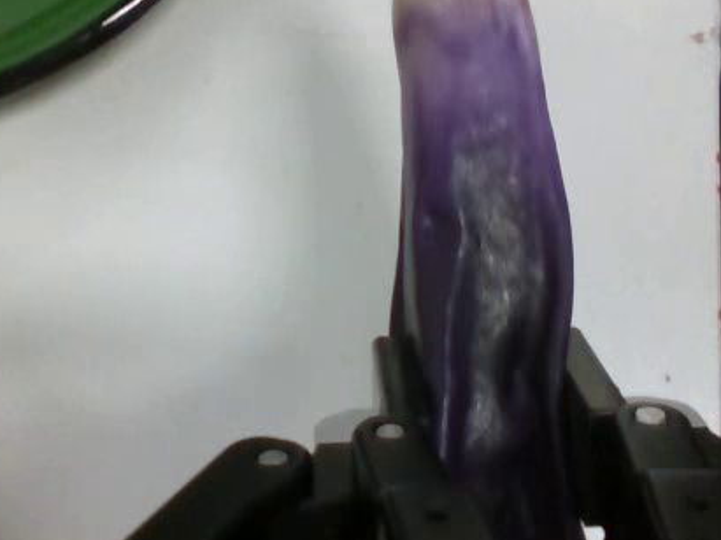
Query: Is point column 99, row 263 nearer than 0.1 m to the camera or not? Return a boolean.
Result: False
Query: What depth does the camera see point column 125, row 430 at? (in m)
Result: 0.251 m
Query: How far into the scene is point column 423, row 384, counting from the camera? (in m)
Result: 0.176 m
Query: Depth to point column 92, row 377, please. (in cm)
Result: 25.3 cm
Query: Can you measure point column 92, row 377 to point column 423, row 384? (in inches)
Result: 4.3 in
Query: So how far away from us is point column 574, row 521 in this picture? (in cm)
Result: 16.9 cm
